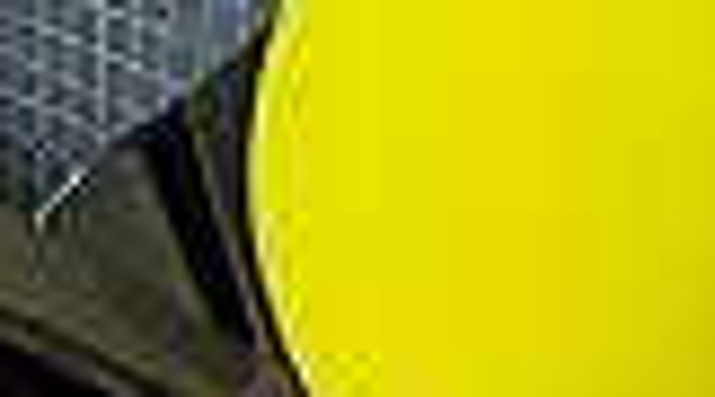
the surface at (101, 216) camera distance (cm): 57.1
farther one between the surface at (242, 269) and the surface at (66, 119): surface at (66, 119)
measured depth of the surface at (4, 22) (cm): 105.6
